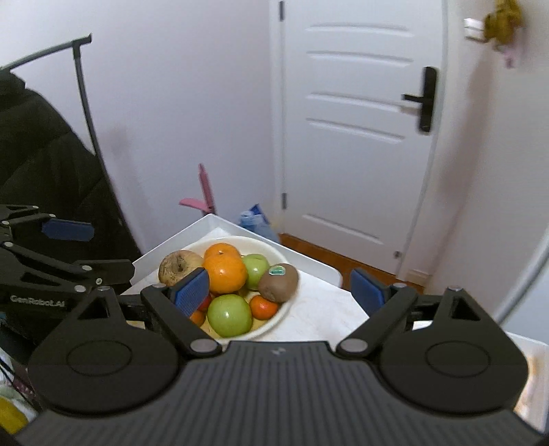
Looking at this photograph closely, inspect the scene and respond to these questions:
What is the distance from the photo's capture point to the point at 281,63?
1137 millimetres

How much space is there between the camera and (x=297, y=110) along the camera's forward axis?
1229 millimetres

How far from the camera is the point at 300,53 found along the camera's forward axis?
106.3 centimetres

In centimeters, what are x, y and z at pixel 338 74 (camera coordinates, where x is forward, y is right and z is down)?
(101.8, 27.5, -61.6)

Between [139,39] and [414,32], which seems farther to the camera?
[414,32]

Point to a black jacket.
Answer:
(41, 165)

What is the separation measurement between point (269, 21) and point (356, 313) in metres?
1.308

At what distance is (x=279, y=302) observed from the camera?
301mm

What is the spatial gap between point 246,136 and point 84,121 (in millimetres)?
785

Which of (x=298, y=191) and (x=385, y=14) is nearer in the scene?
(x=385, y=14)

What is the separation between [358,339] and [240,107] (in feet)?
3.829

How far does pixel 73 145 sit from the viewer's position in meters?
0.483

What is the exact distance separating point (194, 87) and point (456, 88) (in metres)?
1.032

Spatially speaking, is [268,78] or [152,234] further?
[268,78]

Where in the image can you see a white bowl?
(271, 326)

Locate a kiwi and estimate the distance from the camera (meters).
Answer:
(278, 281), 0.296 meters

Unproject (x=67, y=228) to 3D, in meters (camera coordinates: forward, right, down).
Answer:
(0.174, -0.193, 0.017)

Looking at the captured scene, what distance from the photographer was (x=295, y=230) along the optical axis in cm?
162.7

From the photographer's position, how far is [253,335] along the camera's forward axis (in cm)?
27.1

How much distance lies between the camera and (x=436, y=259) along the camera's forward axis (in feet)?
3.726
